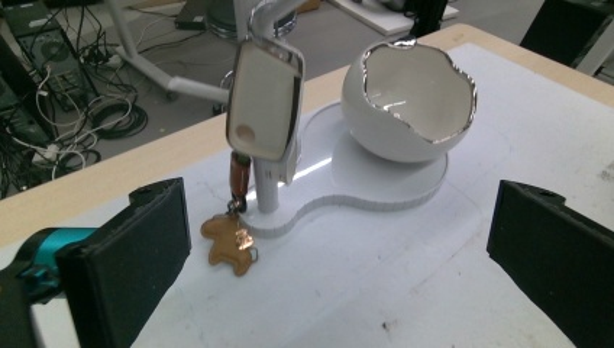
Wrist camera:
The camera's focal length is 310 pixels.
How much more distant than the silver-edged oval plaque at (264, 109) is the brown bear-shaped charm at (226, 244)?

8.6 centimeters

how far away is the surface at (588, 22) from the camera in this shot

158.0 centimeters

Note to self: check how much farther the surface at (497, 150) is from the camera than the surface at (275, 168).

14.2 centimeters

Estimate how far from the lens the surface at (51, 141) is.

122.0 centimeters

Which one is farther, camera-wise: the surface at (593, 105) or the surface at (384, 89)?

the surface at (593, 105)

From the camera, how far is the surface at (78, 110)?

135.2 centimeters

